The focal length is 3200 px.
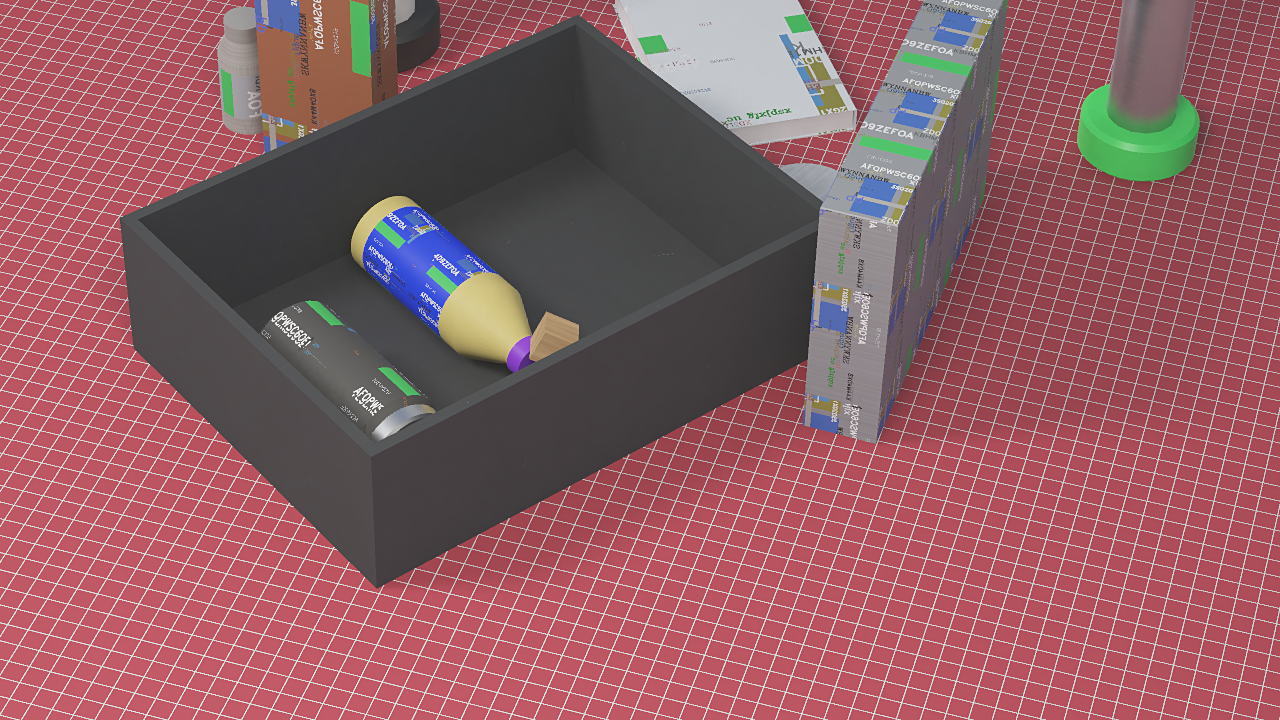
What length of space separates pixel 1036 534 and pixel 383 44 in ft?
1.985

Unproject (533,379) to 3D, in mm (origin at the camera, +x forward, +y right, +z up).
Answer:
(2095, -70, -13)

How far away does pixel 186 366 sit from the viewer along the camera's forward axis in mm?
2216

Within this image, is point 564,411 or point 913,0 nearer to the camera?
point 564,411

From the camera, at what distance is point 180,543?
2137 mm

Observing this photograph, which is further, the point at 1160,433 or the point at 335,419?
the point at 1160,433

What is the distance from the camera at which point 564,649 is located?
2.074m

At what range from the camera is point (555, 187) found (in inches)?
95.49

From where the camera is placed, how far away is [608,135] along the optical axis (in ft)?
7.917

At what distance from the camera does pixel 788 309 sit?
2241mm

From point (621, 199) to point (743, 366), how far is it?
9.09 inches

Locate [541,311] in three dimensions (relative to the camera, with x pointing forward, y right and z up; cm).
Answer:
(231.8, -7.1, 3.5)

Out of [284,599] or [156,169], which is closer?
[284,599]

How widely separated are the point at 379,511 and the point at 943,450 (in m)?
0.412

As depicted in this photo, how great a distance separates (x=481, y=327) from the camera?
7.330 feet

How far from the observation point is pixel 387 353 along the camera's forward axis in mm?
2280

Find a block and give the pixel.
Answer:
(552, 336)

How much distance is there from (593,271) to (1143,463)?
1.407 ft
